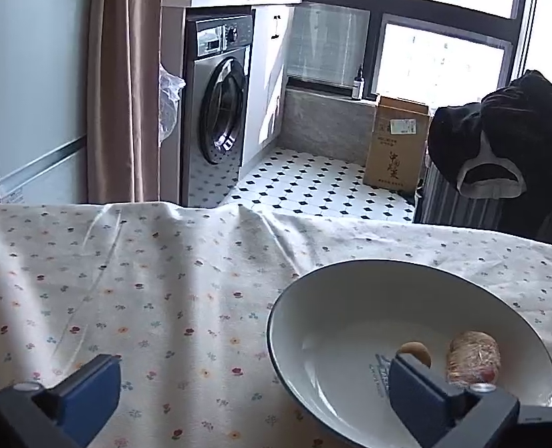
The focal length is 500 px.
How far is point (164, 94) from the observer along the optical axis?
144.9 centimetres

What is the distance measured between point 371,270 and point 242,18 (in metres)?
1.77

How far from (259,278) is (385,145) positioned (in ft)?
7.07

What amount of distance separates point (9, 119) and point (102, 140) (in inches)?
12.80

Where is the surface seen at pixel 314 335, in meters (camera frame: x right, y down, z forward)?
(0.028, 0.079, 0.347)

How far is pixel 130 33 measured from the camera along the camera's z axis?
113.0cm

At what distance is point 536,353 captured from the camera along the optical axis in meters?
0.32

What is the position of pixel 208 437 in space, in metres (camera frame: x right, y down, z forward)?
(-0.039, 0.125, 0.271)

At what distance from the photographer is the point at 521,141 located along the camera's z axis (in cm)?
111.0

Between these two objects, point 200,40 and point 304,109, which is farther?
point 304,109

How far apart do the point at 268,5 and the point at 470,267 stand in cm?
201.4

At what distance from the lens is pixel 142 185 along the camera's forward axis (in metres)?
1.36

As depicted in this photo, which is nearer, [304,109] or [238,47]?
[238,47]

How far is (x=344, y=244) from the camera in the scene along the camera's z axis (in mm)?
504

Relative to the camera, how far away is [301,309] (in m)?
0.35

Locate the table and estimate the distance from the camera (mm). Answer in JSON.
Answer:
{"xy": [129, 279], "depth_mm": 405}

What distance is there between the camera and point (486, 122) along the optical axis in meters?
1.17

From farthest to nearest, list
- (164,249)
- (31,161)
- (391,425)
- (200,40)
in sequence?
(200,40) → (31,161) → (164,249) → (391,425)
